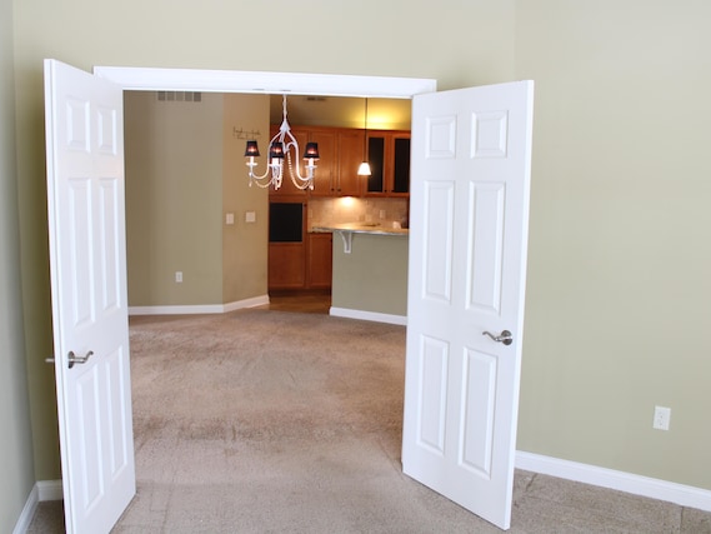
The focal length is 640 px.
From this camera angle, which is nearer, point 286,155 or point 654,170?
point 654,170

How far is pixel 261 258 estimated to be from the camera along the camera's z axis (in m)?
8.11

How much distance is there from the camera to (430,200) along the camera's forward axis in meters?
3.21

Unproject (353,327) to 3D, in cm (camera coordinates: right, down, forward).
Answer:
(-3, 66, 700)

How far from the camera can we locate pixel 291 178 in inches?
362

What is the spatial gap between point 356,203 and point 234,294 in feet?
9.41

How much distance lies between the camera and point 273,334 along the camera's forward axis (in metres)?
6.59

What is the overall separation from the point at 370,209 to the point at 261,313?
3040 millimetres

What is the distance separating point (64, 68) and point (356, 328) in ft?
16.2

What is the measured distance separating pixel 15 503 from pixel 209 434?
136 cm

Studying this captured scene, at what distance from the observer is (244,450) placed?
3778mm

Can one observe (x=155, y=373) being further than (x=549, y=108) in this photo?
Yes

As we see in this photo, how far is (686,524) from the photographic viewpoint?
10.1 ft

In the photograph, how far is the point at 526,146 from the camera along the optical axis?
8.90ft

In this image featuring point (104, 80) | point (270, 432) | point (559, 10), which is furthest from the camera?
point (270, 432)

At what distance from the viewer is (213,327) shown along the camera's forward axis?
6860 mm

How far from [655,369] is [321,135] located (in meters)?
6.83

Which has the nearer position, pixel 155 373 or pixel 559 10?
pixel 559 10

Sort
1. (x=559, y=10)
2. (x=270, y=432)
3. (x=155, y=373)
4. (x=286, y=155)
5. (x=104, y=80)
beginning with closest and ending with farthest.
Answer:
(x=104, y=80) < (x=559, y=10) < (x=270, y=432) < (x=155, y=373) < (x=286, y=155)

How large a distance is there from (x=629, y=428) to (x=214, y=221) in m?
5.28

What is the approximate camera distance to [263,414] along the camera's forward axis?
14.4 ft

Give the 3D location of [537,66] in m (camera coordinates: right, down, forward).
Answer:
(0.96, -1.05, 3.37)

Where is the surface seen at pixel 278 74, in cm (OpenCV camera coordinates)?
(-39, -96, 316)
